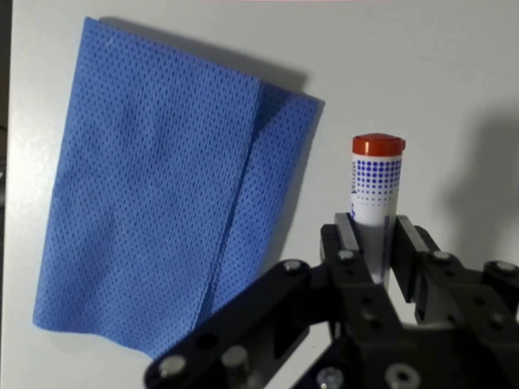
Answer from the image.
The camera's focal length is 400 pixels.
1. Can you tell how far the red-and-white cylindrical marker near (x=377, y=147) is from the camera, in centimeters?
roughly 15.2 cm
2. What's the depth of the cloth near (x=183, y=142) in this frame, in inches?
roughly 8.4 in
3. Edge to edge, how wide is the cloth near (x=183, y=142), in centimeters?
roughly 12.6 cm
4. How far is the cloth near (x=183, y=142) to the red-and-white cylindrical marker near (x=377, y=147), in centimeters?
roughly 11.3 cm
